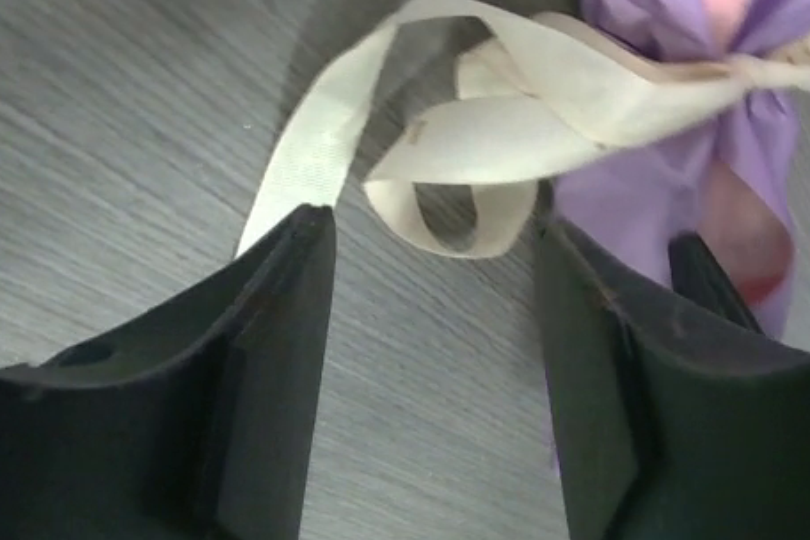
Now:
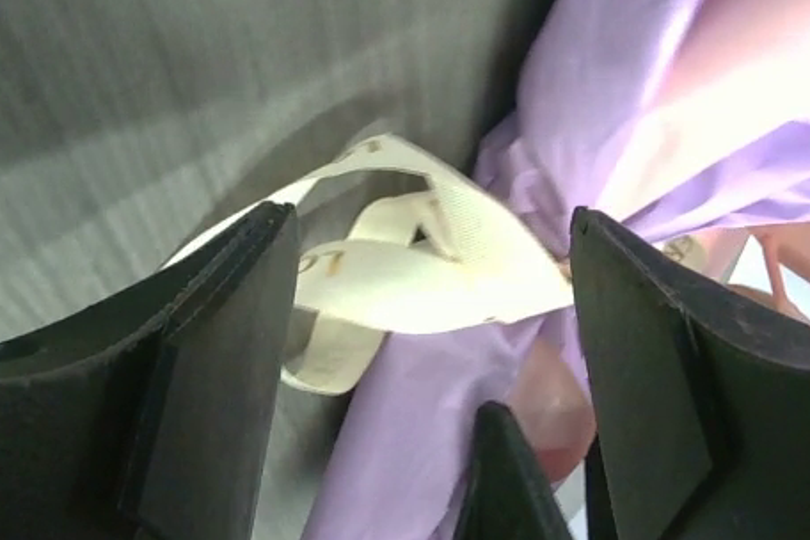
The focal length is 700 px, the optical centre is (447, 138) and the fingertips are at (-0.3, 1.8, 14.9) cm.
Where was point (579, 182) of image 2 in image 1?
out of view
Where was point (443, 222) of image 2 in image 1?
[515, 64]
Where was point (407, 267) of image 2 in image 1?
[493, 116]
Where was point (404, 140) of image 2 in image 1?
out of view
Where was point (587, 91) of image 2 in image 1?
out of view
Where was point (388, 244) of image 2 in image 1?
[476, 99]
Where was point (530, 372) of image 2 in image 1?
[721, 193]
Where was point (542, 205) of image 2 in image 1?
[646, 6]
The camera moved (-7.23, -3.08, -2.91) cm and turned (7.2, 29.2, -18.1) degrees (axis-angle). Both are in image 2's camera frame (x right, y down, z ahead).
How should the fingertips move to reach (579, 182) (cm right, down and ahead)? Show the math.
Match in image 1: out of view, so can't triangulate
Depth by eye: about 21.2 cm
Right of the camera = (x - centre x) * depth / focal length = (579 - 447) * 21.2 / 700 = 4.0 cm
Down from the camera = (y - centre y) * depth / focal length = (182 - 138) * 21.2 / 700 = 1.3 cm
From the fingertips = (right, down, depth) - fingertips = (4.0, 1.3, 21.2) - (-0.3, 1.8, 14.9) = (4.3, -0.5, 6.3) cm
Would closing now pinch that exact spot? no
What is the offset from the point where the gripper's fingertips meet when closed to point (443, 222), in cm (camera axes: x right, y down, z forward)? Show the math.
Match in image 1: (515, 64)
Lens distortion: small
Without the rotation = (515, 64) rotated by (-7.2, -29.2, 18.1) degrees = (155, 117)
Disparity in x = 155 - 443 = -288 px
Pixels from centre = 155 - 447 = -292 px
Depth = (focal length * move right - pixels from centre * move ahead) / disparity = (700 * (-7.23) - (-292) * (-2.91)) / (-288) = (-5061 - 849.72) / (-288) = -5910.72 / (-288) = 20.5 cm
Right of the camera = (x - centre x) * depth / focal length = (443 - 447) * 20.5 / 700 = -0.1 cm
Down from the camera = (y - centre y) * depth / focal length = (222 - 138) * 20.5 / 700 = 2.5 cm
From the fingertips = (right, down, depth) - fingertips = (-0.1, 2.5, 20.5) - (-0.3, 1.8, 14.9) = (0.2, 0.7, 5.6) cm
Would closing now pinch that exact spot? no
